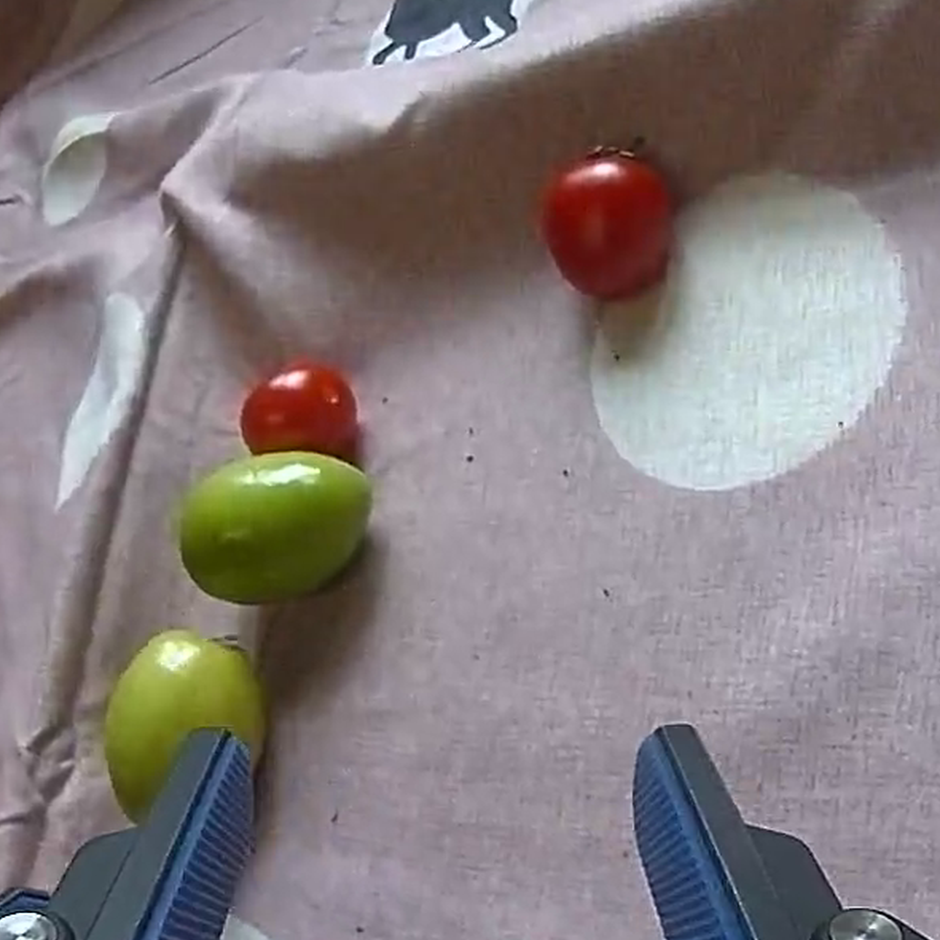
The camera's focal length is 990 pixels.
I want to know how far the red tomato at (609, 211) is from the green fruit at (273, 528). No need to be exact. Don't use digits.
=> Ninety-six millimetres.
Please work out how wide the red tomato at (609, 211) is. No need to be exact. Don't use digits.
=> Twenty-seven millimetres.
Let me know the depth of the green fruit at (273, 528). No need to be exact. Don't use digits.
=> Two hundred four millimetres.
